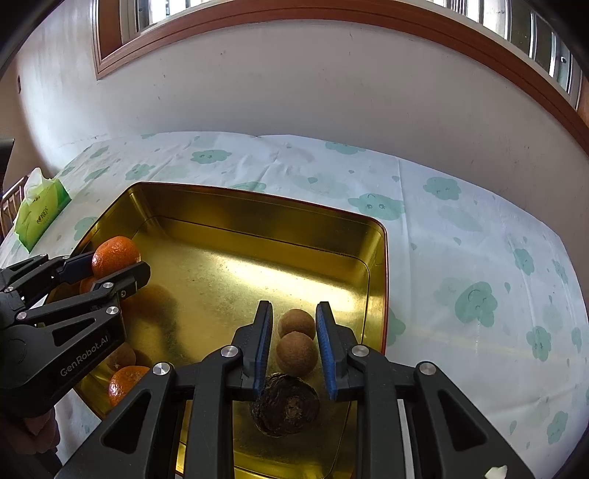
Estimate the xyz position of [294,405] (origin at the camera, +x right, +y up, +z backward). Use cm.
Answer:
(0.1, -8.0, -9.7)

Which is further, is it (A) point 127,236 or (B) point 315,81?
(B) point 315,81

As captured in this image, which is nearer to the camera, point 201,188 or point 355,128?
point 201,188

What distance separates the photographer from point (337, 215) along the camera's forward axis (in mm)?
154

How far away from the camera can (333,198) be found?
0.241 metres

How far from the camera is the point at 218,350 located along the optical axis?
0.250 feet

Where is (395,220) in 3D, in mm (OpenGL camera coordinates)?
(106, 31, -218)

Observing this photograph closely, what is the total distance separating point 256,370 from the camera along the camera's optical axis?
0.232ft

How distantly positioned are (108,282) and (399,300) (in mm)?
205

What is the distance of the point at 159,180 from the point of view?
0.268 metres

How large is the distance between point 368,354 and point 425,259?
151 mm

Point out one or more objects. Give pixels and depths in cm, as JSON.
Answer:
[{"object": "gold tray", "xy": [257, 206], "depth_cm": 17.0}, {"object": "small brown fruit", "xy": [296, 353], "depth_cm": 10.9}]

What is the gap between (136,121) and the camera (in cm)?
51.8

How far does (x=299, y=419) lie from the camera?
0.094 m

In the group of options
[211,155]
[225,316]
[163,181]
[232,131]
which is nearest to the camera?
[225,316]

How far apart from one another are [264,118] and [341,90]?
180 millimetres

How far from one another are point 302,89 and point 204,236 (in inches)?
14.29

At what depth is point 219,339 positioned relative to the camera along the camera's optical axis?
14.3cm
